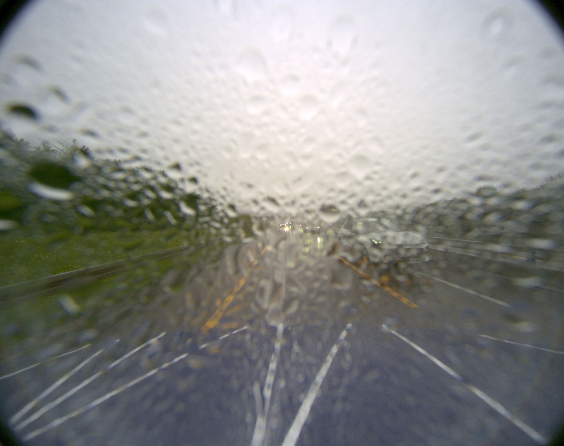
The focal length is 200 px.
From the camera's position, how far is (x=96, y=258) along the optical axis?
9.69 m

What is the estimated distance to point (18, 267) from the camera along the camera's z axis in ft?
23.7

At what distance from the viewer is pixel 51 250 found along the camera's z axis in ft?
34.3

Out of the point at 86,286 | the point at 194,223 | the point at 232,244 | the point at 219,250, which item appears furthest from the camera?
the point at 194,223

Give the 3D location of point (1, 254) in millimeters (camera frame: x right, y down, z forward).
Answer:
(-12439, 1298, 8738)

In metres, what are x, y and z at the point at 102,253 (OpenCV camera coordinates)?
(-8.46, 1.34, 9.26)

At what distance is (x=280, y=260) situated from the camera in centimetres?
848

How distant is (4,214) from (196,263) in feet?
85.9

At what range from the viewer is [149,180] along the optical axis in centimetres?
3679

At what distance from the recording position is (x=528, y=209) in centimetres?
3045

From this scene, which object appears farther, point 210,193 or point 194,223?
point 210,193

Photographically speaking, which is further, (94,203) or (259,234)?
(94,203)

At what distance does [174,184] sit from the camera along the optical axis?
40.9 metres

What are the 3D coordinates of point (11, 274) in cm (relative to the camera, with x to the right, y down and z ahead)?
(-911, 166, 666)

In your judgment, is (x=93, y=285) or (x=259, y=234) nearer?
(x=93, y=285)

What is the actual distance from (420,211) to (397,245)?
189 ft

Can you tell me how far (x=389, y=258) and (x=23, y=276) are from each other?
11827 millimetres

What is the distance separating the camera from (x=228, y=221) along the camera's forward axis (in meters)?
54.0

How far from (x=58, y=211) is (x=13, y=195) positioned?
3.93m

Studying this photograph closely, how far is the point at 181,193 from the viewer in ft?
147

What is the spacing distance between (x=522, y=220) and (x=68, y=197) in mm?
64913

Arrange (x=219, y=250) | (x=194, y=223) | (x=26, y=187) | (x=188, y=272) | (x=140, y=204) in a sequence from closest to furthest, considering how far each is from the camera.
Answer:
(x=188, y=272), (x=219, y=250), (x=26, y=187), (x=140, y=204), (x=194, y=223)

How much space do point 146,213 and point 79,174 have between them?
10.00m
